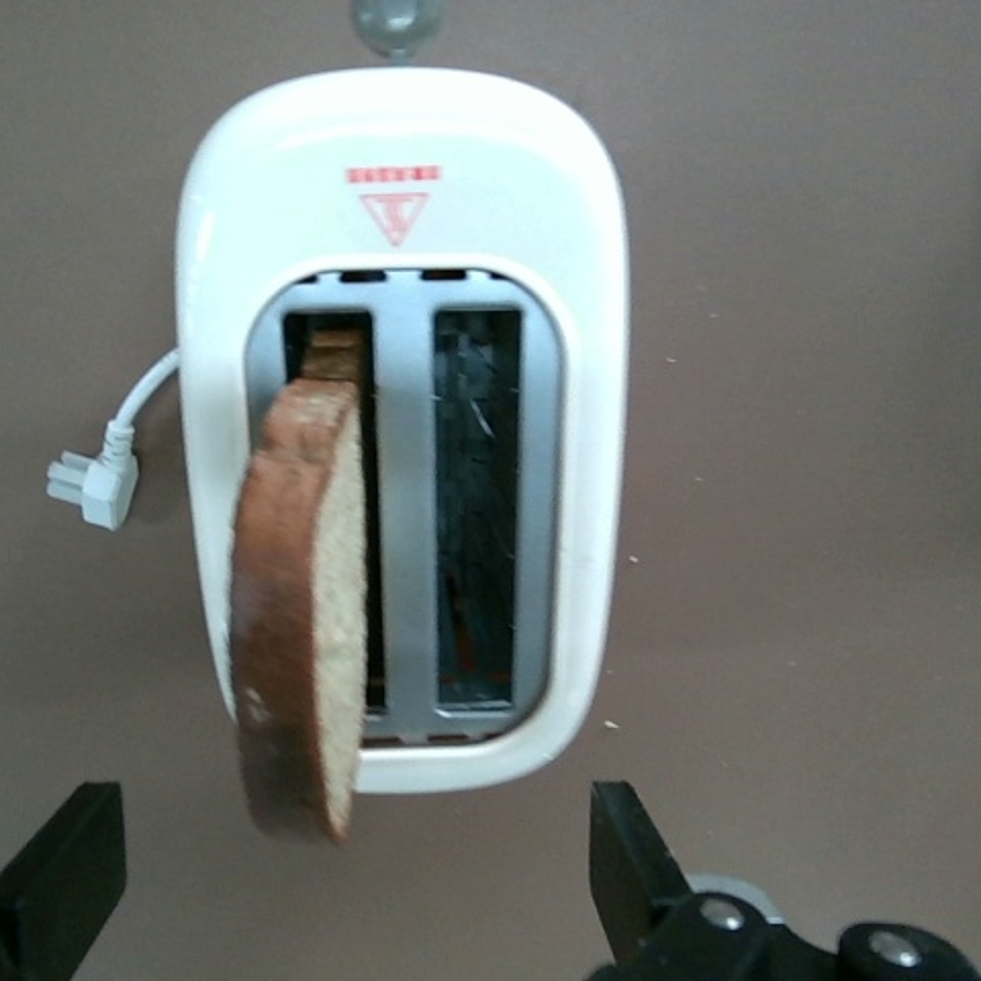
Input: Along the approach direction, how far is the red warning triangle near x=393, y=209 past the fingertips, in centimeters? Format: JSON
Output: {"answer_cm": 5.2}
